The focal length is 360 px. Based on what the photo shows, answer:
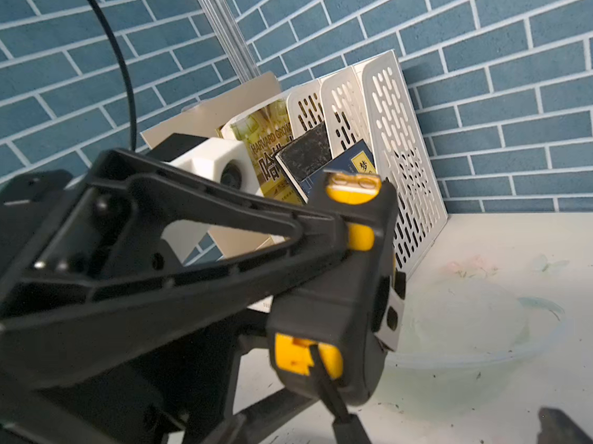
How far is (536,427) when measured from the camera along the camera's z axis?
26.1cm

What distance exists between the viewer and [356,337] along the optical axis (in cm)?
10.5

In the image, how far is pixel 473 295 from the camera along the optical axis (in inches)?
16.30

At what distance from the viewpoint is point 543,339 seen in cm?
31.6

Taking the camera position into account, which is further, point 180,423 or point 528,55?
point 528,55

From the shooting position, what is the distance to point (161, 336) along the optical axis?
0.351 feet

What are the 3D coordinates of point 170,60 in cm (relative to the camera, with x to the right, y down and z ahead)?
(-22.8, -28.9, 76.8)

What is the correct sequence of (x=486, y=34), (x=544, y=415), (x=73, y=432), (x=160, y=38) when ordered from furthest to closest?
(x=160, y=38)
(x=486, y=34)
(x=73, y=432)
(x=544, y=415)

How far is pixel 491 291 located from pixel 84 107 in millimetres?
692

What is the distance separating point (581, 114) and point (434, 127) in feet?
0.724

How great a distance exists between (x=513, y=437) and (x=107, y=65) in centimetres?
78.4

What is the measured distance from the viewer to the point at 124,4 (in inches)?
28.57

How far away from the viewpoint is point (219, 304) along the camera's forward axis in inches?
4.24

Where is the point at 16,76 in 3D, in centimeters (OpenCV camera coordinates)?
(-39.5, -20.0, 64.4)

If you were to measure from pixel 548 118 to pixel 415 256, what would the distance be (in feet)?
0.864

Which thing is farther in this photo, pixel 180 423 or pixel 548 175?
pixel 548 175

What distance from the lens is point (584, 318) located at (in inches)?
12.16

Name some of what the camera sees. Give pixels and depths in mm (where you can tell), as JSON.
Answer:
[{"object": "yellow-and-black tape measure", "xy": [339, 290], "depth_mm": 113}, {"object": "clear dish", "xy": [475, 334]}]
